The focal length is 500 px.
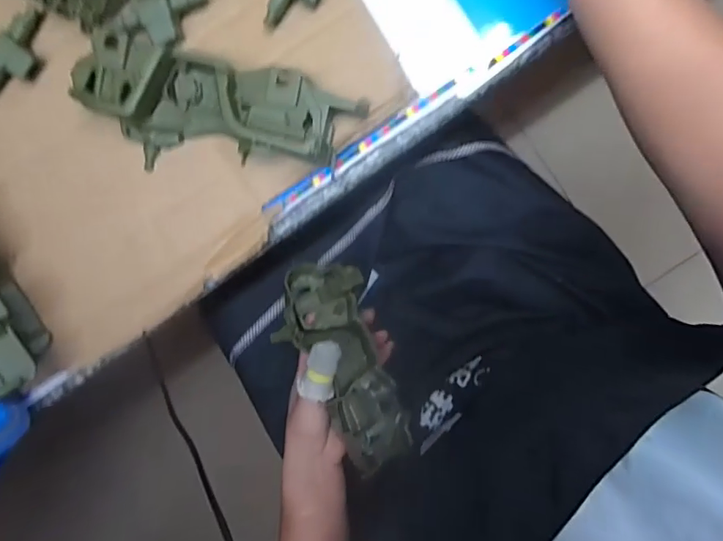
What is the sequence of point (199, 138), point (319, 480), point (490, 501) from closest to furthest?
point (490, 501) < point (199, 138) < point (319, 480)

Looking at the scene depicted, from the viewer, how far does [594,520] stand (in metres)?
0.234

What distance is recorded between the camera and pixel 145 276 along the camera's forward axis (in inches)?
14.19

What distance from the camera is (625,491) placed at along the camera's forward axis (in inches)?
9.17

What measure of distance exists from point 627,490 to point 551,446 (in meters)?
0.049

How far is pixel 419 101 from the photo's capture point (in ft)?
1.108

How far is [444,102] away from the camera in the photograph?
1.114 ft

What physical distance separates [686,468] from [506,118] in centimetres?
89.9

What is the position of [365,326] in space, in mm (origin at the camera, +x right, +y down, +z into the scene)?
(4, 49, 436)

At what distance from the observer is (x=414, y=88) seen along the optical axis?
0.335 metres

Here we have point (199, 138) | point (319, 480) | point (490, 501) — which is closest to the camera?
point (490, 501)

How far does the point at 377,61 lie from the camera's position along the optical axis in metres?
0.337

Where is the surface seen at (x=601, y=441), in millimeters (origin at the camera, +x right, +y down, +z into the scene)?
(125, 90, 259)

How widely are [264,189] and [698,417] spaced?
0.283 m

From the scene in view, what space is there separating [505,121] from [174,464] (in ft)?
3.222

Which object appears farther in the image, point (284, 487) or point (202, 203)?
point (284, 487)

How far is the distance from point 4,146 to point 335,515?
14.96 inches

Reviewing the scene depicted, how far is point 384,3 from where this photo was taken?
332 mm

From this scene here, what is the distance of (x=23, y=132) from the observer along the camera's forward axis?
0.341 metres

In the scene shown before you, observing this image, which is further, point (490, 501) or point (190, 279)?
point (190, 279)

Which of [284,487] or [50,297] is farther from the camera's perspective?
[284,487]

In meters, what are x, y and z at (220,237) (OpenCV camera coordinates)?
(-0.101, -0.024, 0.355)

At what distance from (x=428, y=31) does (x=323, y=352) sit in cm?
24.1
